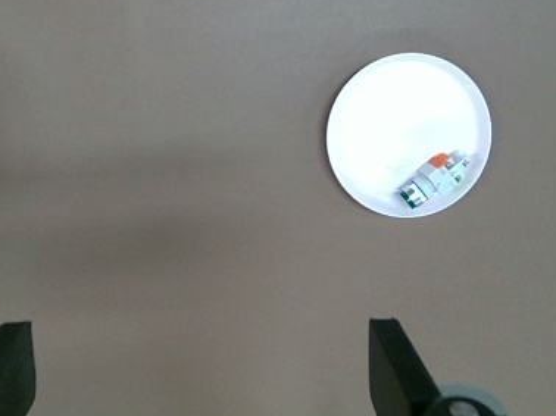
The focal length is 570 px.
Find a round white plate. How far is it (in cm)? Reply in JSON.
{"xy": [409, 108], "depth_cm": 64.1}
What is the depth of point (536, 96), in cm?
64.6
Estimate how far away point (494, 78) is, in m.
0.64
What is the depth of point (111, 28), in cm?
63.8
